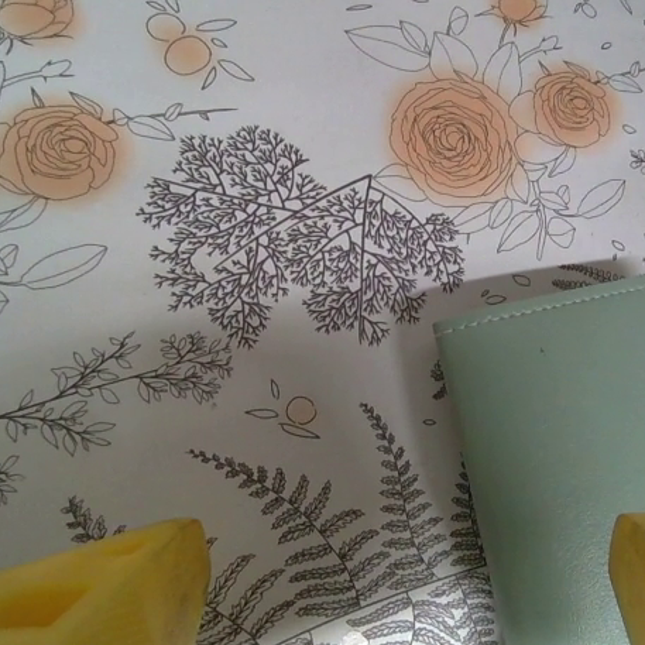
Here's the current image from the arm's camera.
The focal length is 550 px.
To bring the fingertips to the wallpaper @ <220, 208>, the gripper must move 4.9 centimeters to the left, 4.0 centimeters up and 7.6 centimeters forward.
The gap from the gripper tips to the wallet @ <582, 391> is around 6.3 centimeters.
